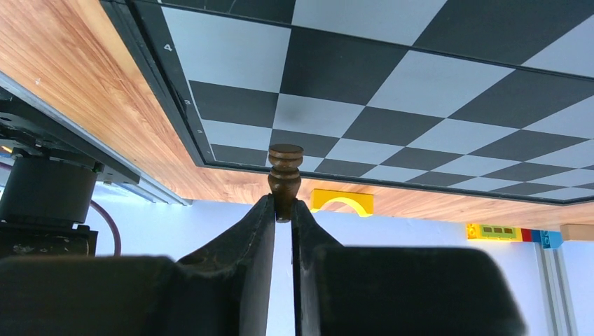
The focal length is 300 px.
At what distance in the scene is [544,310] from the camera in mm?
586

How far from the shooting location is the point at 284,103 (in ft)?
0.416

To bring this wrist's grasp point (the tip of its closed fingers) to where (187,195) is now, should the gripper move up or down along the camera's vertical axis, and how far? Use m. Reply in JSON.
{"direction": "down", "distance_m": 0.030}

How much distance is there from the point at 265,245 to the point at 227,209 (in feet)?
1.633

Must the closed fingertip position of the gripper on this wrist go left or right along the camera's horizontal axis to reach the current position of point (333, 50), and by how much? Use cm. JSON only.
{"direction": "right", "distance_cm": 1.8}

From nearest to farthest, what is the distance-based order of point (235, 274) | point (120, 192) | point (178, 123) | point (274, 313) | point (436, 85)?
point (235, 274)
point (436, 85)
point (178, 123)
point (120, 192)
point (274, 313)

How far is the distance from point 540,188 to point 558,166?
2.34 inches

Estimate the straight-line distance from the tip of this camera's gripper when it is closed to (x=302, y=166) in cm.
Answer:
6.5

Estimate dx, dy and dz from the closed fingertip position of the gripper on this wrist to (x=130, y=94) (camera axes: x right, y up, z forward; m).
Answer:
(-0.089, 0.059, 0.024)

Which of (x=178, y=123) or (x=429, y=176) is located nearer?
(x=178, y=123)

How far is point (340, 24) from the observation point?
0.267 ft

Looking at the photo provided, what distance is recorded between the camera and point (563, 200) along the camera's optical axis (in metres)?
0.253

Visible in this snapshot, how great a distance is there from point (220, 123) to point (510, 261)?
0.698m

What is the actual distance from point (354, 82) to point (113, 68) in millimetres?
121

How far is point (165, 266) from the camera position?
0.037m

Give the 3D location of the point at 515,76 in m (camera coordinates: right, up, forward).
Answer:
(0.072, 0.029, 0.097)

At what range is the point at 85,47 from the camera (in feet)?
0.437

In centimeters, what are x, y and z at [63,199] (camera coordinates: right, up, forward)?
(-19.7, -2.9, 25.5)

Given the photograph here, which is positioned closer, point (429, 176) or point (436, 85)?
point (436, 85)

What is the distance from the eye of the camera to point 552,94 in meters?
0.105

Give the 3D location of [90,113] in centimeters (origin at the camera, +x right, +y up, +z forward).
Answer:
(-13.8, 3.5, 20.2)

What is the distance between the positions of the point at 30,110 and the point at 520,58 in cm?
27.2

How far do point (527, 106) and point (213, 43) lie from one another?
116mm

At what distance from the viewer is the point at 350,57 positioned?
94 mm

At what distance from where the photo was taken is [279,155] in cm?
13.3

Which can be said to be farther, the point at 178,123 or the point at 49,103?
the point at 49,103

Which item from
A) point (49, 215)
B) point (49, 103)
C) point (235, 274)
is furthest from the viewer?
point (49, 215)
